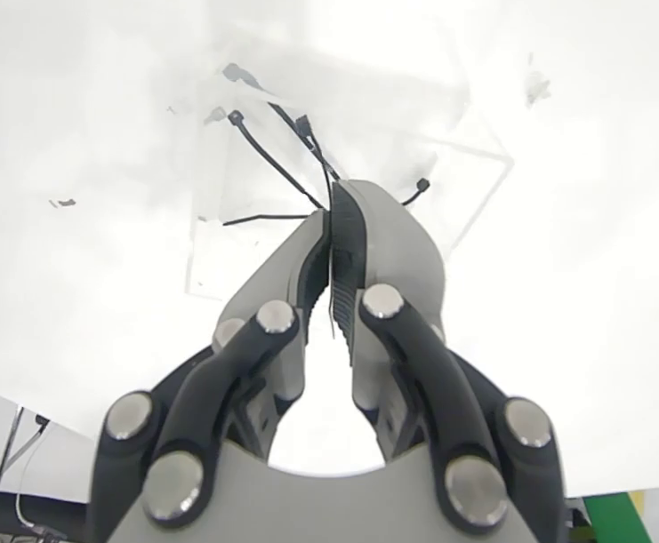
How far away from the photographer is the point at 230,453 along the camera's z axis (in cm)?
6.9

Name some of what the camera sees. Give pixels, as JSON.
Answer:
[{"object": "clear box", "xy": [478, 168]}]

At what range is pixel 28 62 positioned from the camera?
5.12 inches

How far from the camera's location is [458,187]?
16.8 cm

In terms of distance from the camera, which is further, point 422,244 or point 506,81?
point 506,81

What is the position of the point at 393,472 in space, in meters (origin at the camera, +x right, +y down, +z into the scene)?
(0.010, 0.030, 0.068)

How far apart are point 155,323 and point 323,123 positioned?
0.564 feet

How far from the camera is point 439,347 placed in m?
0.084

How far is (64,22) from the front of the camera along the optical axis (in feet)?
0.393

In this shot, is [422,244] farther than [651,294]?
No

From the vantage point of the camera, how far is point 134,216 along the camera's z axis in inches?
7.27

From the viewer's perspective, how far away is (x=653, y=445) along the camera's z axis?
35.3cm

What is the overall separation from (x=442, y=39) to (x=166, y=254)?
16.1 centimetres

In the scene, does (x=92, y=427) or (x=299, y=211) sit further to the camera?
(x=92, y=427)

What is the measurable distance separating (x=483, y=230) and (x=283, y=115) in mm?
108

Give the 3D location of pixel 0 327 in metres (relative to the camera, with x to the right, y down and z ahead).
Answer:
(-0.207, 0.032, 0.258)

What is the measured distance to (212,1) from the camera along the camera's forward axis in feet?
0.375

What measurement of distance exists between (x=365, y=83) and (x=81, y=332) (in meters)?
0.236
